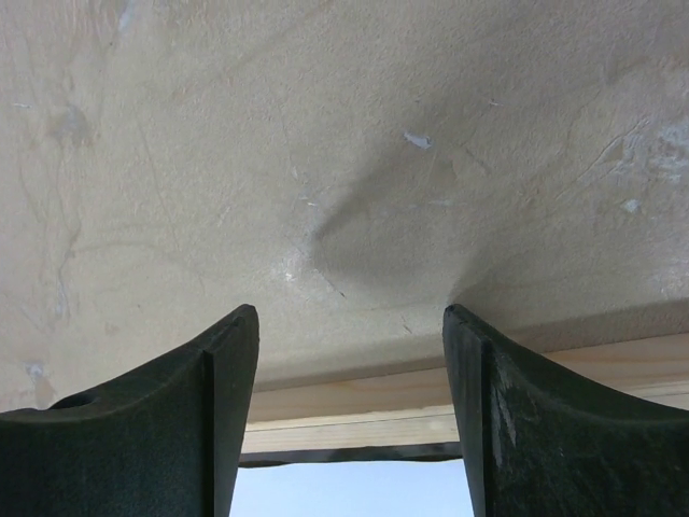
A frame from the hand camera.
1. How far away does the surface at (170,391) sit from the point where this was shot?
A: 8.0 centimetres B: 15.8 centimetres
A: 8.0 centimetres
2. The surface at (687,141) and the surface at (310,161): how much farther off is the second one?
A: 4.0 centimetres B: 33.5 centimetres C: 8.1 centimetres D: 16.5 centimetres
A: 4.0 centimetres
3. How far back is the surface at (107,249) relative to the surface at (207,82), as seen by the camera?
A: 3.1 centimetres B: 5.1 centimetres C: 8.3 centimetres D: 13.6 centimetres
B: 5.1 centimetres
4. The surface at (394,308) — depth?
A: 15.8 centimetres B: 135.2 centimetres C: 32.3 centimetres D: 66.1 centimetres
A: 15.8 centimetres
